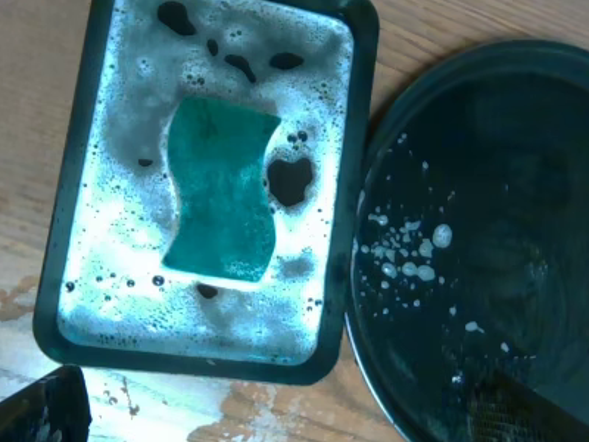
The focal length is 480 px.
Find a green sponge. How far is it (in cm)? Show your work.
Location: (223, 192)
Opposite edges: (218, 276), (224, 101)
Apparent span = sqrt((224 - 218)**2 + (276 - 101)**2) = 175 px
Physical span ~ 11.4 cm
Depth = focal length * physical span / apparent span = 480 * 11.4 / 175 = 31.3 cm
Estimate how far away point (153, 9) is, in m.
0.326
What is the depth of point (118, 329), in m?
0.311
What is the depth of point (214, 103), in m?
0.308
